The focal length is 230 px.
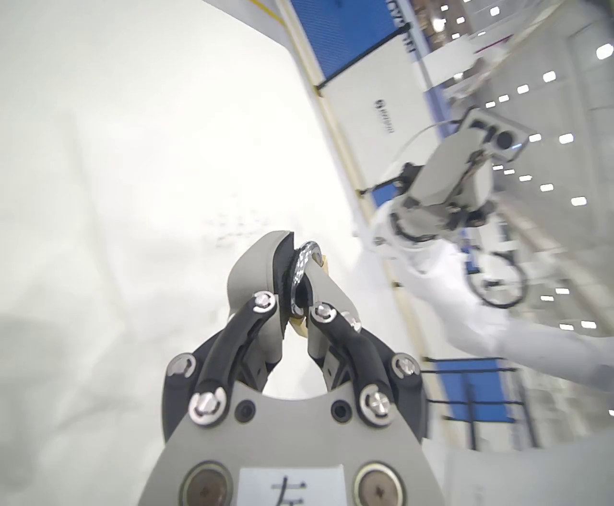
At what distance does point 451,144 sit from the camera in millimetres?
166

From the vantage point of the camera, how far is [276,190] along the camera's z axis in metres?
0.39

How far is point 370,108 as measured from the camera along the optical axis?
8.712ft

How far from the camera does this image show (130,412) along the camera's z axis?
0.17 metres

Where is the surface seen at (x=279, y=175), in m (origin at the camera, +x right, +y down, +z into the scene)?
(-0.033, -0.138, 0.409)

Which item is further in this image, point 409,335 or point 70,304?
point 409,335

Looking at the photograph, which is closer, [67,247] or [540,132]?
[67,247]

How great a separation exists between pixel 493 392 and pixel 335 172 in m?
4.30

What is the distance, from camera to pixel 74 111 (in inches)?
6.76

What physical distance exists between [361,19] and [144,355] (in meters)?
3.43

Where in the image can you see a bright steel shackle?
(304, 259)

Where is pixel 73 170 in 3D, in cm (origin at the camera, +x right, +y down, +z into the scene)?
(-17.5, -6.4, 16.6)

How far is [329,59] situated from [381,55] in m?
0.60

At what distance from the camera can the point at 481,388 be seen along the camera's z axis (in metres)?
3.17

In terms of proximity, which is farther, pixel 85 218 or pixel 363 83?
pixel 363 83

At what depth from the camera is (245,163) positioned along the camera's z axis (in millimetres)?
337

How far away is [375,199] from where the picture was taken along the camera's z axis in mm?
3114

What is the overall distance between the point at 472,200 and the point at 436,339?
417.5cm
